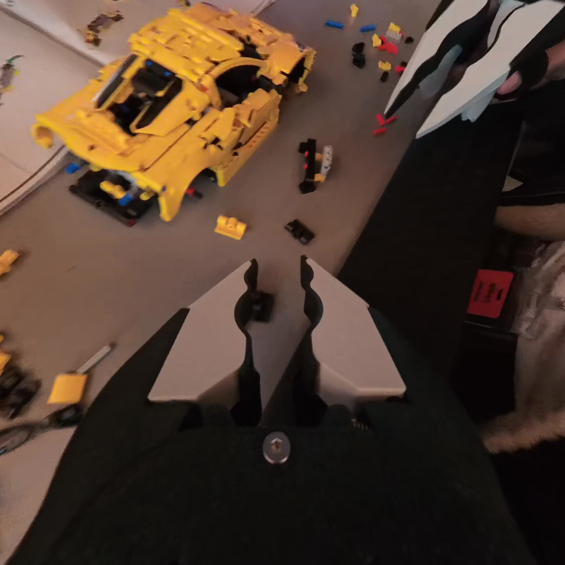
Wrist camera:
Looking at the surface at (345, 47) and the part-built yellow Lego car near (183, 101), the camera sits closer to the part-built yellow Lego car near (183, 101).
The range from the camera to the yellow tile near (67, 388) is 15.2 cm.
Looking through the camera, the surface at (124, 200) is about 17.2 cm away.
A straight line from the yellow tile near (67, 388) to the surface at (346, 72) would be 42.8 cm long.
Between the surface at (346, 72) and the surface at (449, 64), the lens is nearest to the surface at (449, 64).
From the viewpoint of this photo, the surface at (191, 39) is 18.3 cm away.
